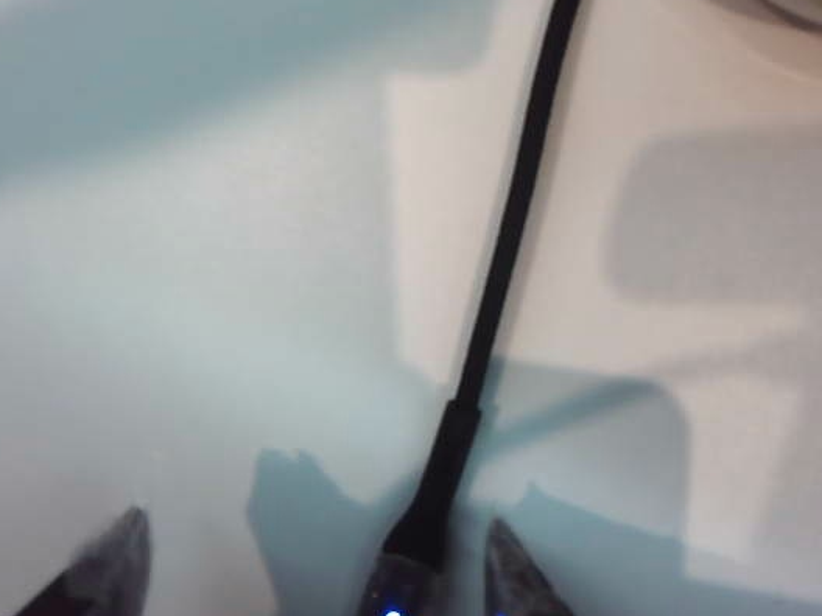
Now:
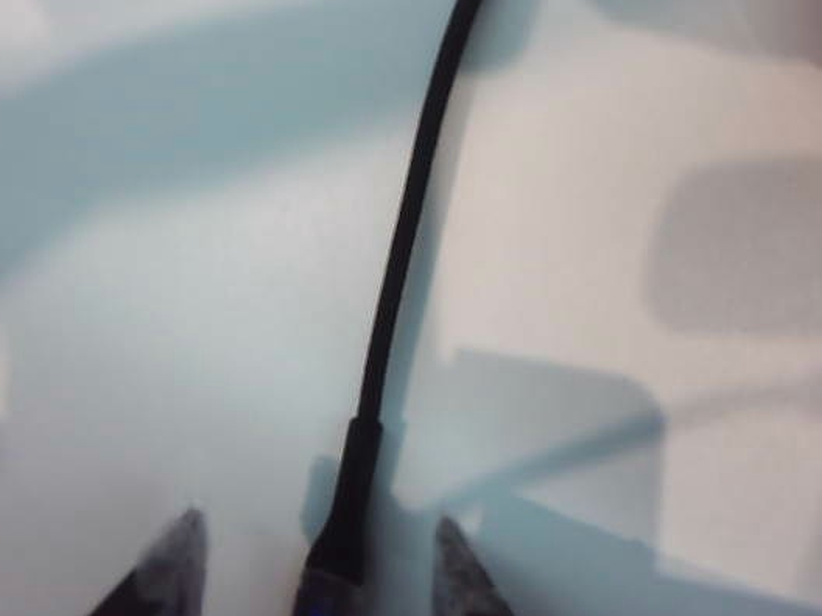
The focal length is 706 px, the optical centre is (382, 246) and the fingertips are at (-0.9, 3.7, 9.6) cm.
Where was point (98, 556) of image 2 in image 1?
[32, 550]
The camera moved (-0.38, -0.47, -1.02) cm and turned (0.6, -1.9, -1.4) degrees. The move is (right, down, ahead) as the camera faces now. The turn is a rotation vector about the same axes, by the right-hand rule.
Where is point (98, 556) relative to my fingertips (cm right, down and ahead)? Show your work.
Match in image 1: (32, 550)
Lens distortion: small
Without the rotation = (32, 550) rotated by (-0.6, 1.9, 1.4) degrees = (52, 546)
Shift in x = 52 - 98 = -46 px
Pixels from centre = 52 - 382 = -330 px
Depth = (focal length * move right - pixels from centre * move ahead) / shift = (706 * (-0.38) - (-330) * (-1.02)) / (-46) = (-268.28 - 336.6) / (-46) = -604.88 / (-46) = 13.1 cm
Right of the camera = (x - centre x) * depth / focal length = (98 - 382) * 13.1 / 706 = -5.3 cm
Down from the camera = (y - centre y) * depth / focal length = (556 - 246) * 13.1 / 706 = 5.8 cm
Offset = (right, down, depth) - fingertips = (-5.3, 5.8, 13.1) - (-0.9, 3.7, 9.6) = (-4.4, 2.1, 3.5) cm
Would the fingertips close on that exact spot? no
